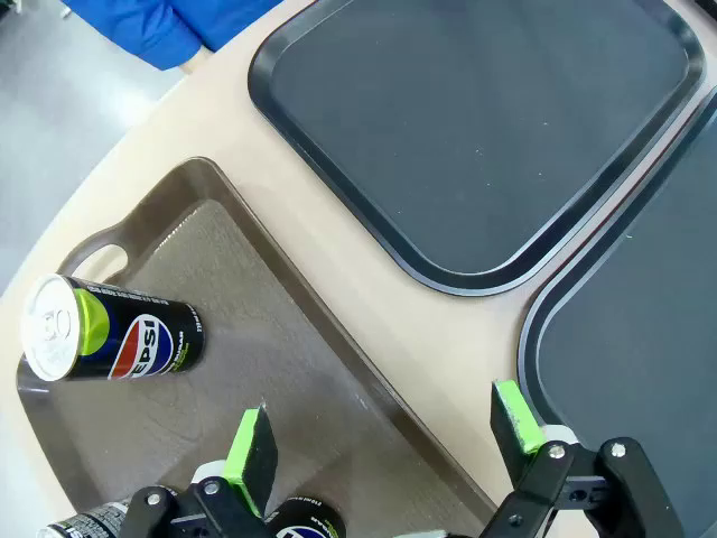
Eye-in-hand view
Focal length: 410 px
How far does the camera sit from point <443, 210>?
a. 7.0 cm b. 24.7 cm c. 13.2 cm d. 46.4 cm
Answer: b
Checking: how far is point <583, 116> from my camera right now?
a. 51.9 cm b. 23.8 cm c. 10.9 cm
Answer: b
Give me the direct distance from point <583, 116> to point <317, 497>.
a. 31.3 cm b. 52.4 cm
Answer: a
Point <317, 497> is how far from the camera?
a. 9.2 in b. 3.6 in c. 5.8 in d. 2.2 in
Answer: a
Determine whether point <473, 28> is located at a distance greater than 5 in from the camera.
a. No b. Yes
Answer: b
